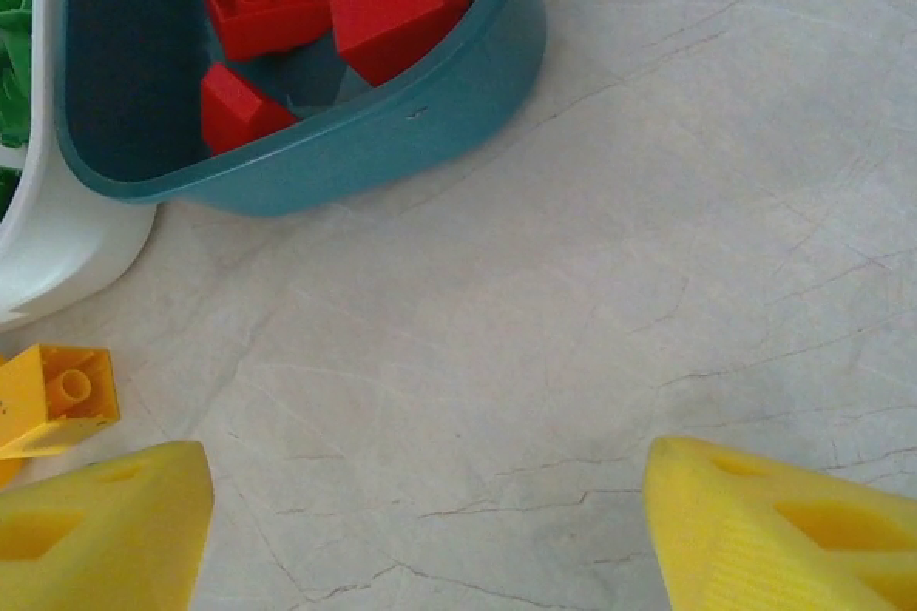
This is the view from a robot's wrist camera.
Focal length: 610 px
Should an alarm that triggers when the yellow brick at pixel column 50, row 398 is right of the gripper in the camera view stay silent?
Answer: Yes.
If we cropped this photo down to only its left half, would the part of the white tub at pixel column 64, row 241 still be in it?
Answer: Yes.
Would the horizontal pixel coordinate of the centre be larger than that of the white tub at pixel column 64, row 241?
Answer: Yes.
